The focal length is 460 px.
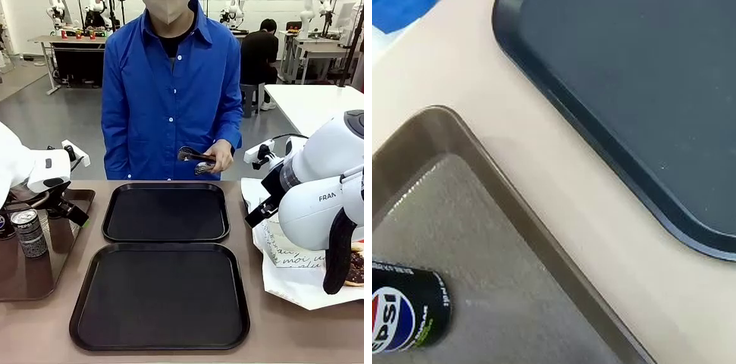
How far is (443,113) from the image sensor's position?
0.28 metres

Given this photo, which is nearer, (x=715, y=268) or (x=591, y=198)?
(x=715, y=268)

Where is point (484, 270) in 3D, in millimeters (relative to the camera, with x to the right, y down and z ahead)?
(-41, 51, 263)

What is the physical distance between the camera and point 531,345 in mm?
243

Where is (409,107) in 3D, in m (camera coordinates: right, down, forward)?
(-0.103, -0.054, 0.314)

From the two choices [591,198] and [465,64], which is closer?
[591,198]

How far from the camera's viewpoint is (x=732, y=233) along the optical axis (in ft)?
0.74

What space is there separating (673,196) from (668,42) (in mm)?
97

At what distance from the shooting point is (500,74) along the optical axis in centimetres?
29.6

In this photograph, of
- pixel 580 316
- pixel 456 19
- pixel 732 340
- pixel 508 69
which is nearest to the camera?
pixel 732 340

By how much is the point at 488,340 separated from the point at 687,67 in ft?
0.64

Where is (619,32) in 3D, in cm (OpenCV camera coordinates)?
(3.9, -9.4, 27.6)

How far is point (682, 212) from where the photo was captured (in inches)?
9.31

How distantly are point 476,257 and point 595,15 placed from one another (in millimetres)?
168

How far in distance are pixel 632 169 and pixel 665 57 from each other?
0.07m

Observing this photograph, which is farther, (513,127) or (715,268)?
(513,127)

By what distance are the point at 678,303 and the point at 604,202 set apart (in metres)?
0.07

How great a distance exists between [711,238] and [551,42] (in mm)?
158

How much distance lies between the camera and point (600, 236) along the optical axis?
250mm

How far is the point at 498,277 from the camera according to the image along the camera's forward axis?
26.0 centimetres

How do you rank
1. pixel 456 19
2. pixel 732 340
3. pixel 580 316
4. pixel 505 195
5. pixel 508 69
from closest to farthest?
pixel 732 340
pixel 580 316
pixel 505 195
pixel 508 69
pixel 456 19

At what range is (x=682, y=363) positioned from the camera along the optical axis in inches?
8.63

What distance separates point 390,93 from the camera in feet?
1.06
